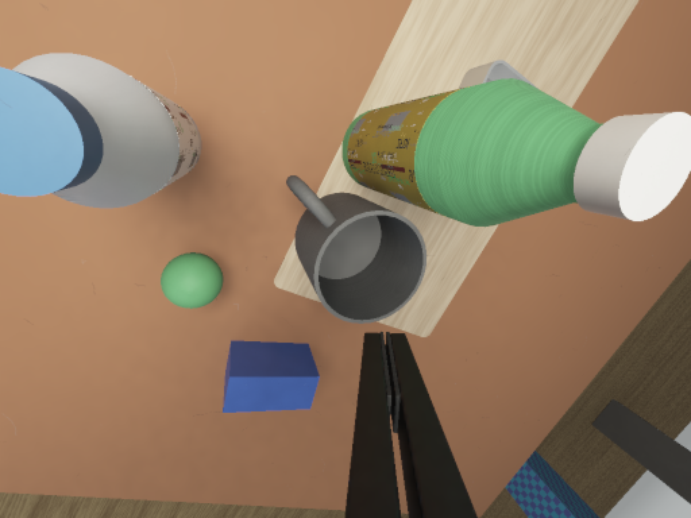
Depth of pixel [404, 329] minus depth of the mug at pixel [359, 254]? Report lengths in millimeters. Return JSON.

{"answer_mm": 57}

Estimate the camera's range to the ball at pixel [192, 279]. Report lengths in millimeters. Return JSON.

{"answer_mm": 212}

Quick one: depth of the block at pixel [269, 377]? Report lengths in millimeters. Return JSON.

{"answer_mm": 250}

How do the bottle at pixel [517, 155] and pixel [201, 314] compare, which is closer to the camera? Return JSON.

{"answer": "bottle at pixel [517, 155]"}

